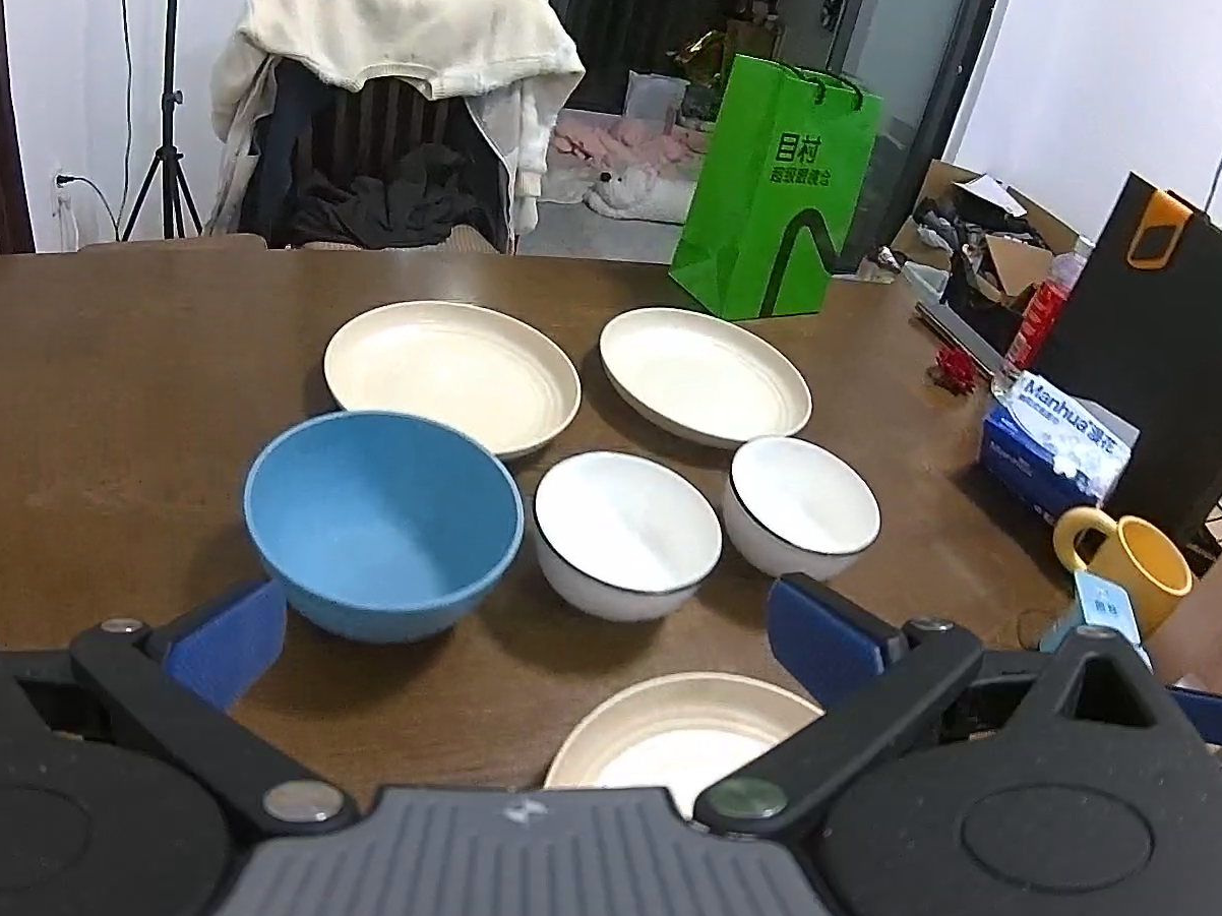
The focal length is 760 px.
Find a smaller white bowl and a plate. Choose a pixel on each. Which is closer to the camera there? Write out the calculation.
Smaller white bowl: pixel (625, 539), depth: about 48.6 cm
Plate: pixel (473, 369), depth: about 62.6 cm
Comparison: 48.6 < 62.6
Answer: smaller white bowl
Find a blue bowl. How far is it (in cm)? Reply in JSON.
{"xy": [382, 521], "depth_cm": 46.1}
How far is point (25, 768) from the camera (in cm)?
5.5
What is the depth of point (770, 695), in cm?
39.1
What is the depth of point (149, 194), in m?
1.67
